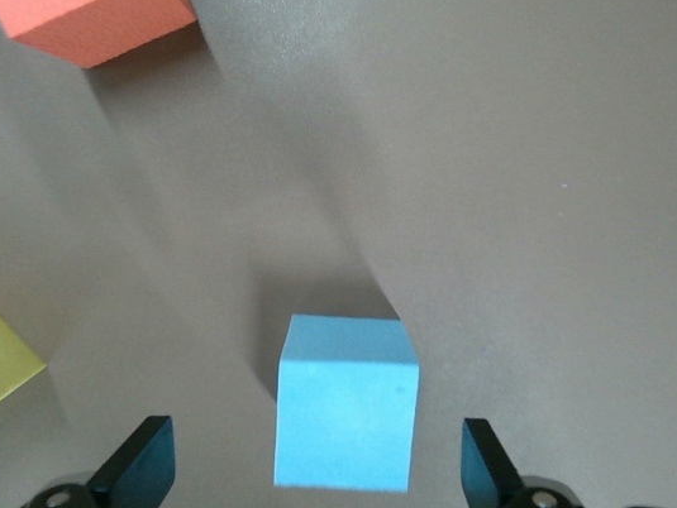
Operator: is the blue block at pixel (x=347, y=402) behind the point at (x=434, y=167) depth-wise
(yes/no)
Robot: no
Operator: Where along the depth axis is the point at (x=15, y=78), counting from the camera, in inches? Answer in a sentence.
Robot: The distance from the camera to the point at (x=15, y=78) is 9.4 inches.
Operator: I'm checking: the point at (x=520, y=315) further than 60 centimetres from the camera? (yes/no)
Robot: no
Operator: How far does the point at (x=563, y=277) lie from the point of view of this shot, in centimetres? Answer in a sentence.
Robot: The point at (x=563, y=277) has a depth from the camera of 25.7 centimetres.
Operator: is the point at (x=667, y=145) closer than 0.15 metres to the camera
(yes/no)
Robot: no
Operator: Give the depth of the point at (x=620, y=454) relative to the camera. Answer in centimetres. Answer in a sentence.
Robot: The range from the camera to the point at (x=620, y=454) is 27.7 centimetres.
